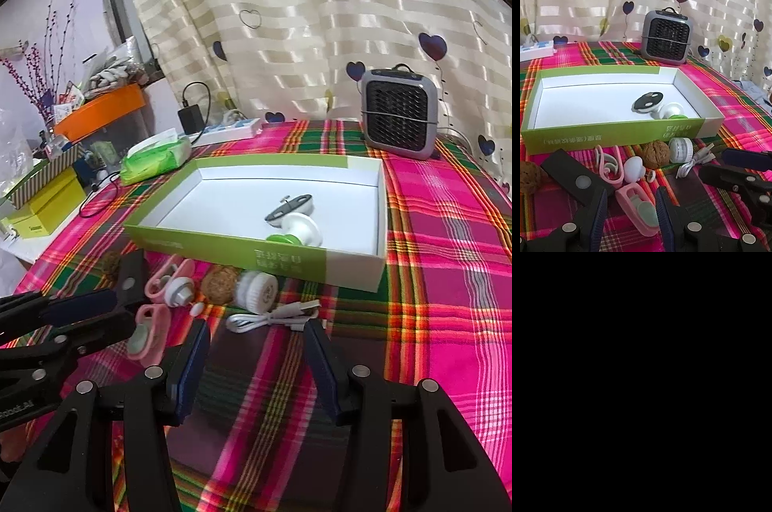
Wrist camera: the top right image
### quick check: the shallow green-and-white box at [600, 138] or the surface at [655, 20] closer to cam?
shallow green-and-white box at [600, 138]

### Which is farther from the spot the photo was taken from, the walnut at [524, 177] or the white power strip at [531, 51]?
white power strip

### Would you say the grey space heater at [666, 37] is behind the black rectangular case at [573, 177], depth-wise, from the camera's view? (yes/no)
Yes.

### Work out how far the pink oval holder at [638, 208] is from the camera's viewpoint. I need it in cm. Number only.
13

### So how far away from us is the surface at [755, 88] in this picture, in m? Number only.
0.64

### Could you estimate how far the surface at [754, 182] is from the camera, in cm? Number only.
11

